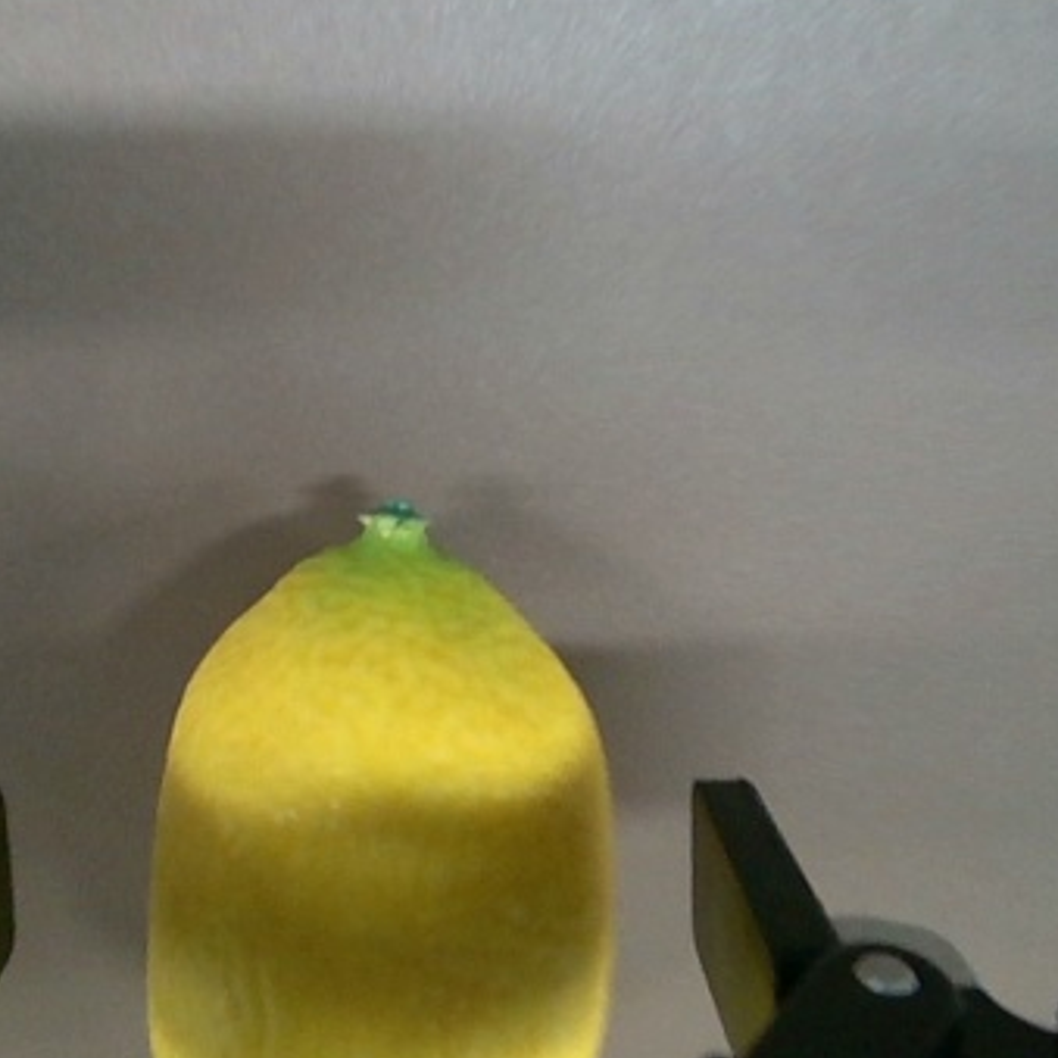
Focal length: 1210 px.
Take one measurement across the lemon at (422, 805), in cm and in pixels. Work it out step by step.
Real size ≈ 5.3 cm
Edge pixels: (160, 805), (610, 805)
Size in pixels = 610 − 160 = 450 px
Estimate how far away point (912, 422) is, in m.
0.176
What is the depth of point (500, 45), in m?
0.161
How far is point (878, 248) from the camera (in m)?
0.170
